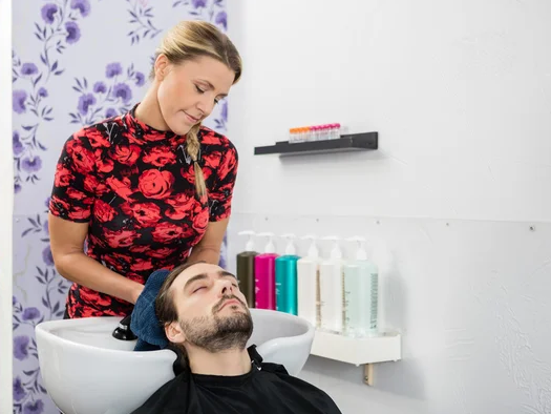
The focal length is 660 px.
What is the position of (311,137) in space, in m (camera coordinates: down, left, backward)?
(-0.23, -0.12, -2.15)

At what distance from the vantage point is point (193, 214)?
164cm

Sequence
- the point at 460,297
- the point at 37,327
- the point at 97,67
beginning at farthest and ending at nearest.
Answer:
the point at 97,67, the point at 460,297, the point at 37,327

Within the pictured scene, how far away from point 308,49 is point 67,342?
4.52 feet

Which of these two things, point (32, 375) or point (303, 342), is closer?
point (303, 342)

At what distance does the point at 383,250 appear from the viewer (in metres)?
2.00

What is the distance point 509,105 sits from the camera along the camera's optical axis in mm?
1702

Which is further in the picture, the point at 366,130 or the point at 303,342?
the point at 366,130

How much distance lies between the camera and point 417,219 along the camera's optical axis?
6.27ft

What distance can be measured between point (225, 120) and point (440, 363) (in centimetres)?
125

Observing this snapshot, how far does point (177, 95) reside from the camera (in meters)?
1.49

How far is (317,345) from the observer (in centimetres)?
202

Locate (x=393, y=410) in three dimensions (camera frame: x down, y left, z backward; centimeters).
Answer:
(62, -36, -202)

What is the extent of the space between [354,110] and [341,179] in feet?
0.73

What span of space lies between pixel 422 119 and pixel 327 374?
0.90 meters

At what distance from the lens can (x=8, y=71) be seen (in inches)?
79.9

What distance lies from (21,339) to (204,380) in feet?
3.11

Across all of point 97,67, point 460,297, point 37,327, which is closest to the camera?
point 37,327

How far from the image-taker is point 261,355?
1437 millimetres

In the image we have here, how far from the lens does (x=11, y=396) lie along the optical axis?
2058mm

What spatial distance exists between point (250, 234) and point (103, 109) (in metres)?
0.67

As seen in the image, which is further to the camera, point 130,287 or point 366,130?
point 366,130

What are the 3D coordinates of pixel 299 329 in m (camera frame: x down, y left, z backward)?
(0.29, -0.06, -1.59)
